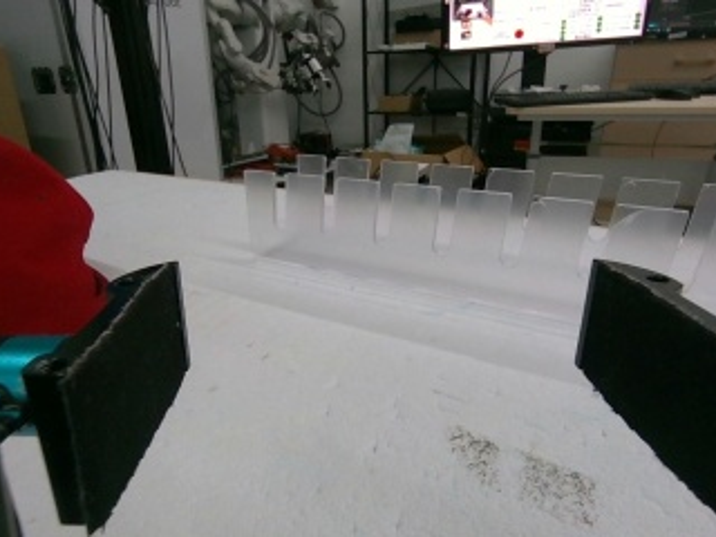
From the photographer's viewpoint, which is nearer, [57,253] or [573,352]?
[573,352]

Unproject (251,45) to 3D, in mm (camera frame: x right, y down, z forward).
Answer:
(-655, -1367, 2939)

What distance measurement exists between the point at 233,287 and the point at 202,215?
180 mm

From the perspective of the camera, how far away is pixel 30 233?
0.251 meters

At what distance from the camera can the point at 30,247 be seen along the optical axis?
24.8cm

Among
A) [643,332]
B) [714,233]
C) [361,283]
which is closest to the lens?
[643,332]

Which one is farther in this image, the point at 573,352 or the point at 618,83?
the point at 618,83

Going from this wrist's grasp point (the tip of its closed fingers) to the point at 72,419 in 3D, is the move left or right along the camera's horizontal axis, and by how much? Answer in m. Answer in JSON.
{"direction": "left", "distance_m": 0.039}

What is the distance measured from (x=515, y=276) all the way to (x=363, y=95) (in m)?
3.304

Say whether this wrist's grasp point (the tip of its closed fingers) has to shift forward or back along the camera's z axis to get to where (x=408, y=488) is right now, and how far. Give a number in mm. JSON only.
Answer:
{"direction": "forward", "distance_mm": 54}

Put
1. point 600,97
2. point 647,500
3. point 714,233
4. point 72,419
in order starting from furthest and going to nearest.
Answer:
point 600,97, point 714,233, point 647,500, point 72,419

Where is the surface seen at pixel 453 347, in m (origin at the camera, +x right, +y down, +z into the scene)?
(0.047, 0.040, 0.246)

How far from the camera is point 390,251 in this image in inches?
11.97

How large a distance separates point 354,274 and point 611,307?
0.233 m

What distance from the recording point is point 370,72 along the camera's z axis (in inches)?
135.57

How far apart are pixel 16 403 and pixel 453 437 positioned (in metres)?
0.157

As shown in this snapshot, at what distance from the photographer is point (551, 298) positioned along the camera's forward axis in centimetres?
26.7

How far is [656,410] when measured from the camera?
85 mm

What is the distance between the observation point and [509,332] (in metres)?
0.260

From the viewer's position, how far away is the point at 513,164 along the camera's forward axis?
8.811 feet

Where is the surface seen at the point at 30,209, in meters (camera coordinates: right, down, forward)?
(-0.181, -0.033, 0.256)

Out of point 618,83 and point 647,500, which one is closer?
point 647,500

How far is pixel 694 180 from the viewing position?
5.615 ft

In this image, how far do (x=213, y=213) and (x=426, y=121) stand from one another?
3083mm

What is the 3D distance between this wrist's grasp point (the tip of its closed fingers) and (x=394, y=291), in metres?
0.193

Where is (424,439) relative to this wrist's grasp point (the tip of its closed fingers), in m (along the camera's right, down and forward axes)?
(0.023, 0.059, 0.075)
